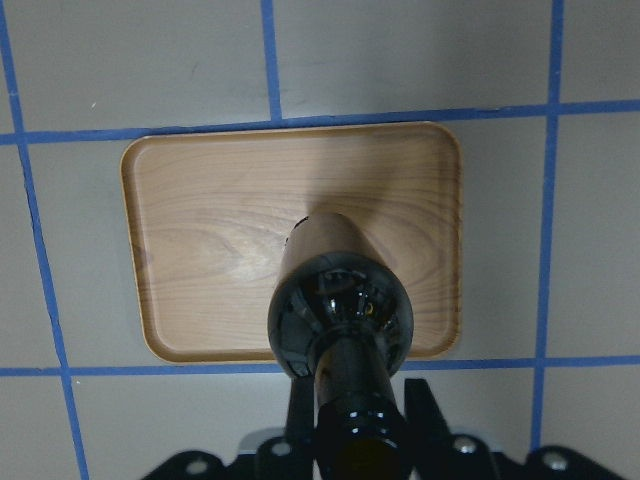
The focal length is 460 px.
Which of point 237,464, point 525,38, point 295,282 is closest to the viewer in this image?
point 237,464

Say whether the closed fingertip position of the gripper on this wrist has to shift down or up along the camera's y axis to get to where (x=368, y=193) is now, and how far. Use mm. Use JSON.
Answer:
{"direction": "up", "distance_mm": 100}

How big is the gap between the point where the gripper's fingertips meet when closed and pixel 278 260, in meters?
0.291

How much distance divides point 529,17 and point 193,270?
1.231ft

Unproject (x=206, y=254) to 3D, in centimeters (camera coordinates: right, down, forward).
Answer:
(-11.4, 1.5, 44.6)

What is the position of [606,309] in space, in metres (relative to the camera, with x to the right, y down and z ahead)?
(0.268, 0.067, 0.439)

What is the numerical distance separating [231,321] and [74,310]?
161 mm

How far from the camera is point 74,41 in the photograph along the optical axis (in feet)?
1.349

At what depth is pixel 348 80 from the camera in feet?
1.333

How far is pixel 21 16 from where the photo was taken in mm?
409

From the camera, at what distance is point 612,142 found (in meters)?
0.406

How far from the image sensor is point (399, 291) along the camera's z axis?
22.9cm

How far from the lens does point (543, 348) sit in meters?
0.451

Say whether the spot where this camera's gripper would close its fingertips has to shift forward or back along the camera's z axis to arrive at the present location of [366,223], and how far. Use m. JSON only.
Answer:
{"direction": "forward", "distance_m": 0.270}

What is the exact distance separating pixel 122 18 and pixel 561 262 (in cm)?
45.4

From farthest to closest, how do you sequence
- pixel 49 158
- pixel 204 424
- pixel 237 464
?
pixel 204 424 > pixel 49 158 > pixel 237 464

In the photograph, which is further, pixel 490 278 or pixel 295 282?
pixel 490 278

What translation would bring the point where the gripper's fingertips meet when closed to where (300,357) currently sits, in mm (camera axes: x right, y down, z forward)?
(-23, -5, 48)

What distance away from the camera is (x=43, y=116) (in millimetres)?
427

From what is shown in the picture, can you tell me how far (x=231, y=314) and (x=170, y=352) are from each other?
0.078 m

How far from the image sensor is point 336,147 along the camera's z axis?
16.44 inches

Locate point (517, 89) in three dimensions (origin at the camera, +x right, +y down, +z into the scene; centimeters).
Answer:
(16.7, -13.0, 40.0)

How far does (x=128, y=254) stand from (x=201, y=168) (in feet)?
0.375

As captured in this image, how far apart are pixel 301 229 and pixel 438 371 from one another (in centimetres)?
21.3

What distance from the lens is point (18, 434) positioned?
0.505 metres

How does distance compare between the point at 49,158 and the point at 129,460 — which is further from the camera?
the point at 129,460

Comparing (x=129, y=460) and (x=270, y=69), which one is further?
(x=129, y=460)
